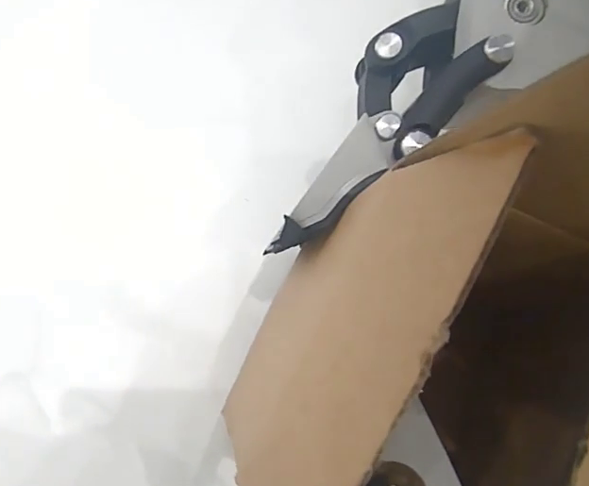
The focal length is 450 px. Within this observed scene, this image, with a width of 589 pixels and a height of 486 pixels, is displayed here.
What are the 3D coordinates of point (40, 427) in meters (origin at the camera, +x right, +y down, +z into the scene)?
(-0.091, 0.067, 0.143)

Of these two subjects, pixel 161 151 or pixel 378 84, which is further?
pixel 161 151

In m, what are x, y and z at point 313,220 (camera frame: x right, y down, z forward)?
(0.006, -0.007, 0.156)

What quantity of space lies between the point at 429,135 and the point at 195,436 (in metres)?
0.124

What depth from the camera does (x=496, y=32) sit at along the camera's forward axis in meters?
0.154

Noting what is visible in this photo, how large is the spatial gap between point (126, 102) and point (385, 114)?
0.407 ft

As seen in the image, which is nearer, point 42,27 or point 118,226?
point 118,226

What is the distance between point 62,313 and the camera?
16.4cm

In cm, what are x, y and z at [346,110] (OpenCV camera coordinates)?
(2.3, -6.3, 25.3)

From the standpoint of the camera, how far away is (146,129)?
0.696 ft

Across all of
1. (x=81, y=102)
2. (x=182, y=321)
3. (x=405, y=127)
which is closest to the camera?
(x=405, y=127)

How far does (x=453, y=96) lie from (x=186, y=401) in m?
0.129

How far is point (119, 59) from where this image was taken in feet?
0.735

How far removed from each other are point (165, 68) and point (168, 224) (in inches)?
3.31

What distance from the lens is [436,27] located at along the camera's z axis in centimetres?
15.9

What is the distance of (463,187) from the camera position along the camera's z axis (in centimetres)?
10.2

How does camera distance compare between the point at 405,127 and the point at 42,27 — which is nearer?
the point at 405,127

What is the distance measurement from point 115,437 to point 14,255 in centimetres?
8.6

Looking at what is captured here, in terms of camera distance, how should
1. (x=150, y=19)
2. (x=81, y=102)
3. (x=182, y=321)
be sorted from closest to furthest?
(x=182, y=321) → (x=81, y=102) → (x=150, y=19)

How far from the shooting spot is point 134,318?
0.570 ft

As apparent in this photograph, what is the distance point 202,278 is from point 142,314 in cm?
3.0

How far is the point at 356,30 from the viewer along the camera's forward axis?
0.278 metres

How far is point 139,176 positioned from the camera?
201 mm
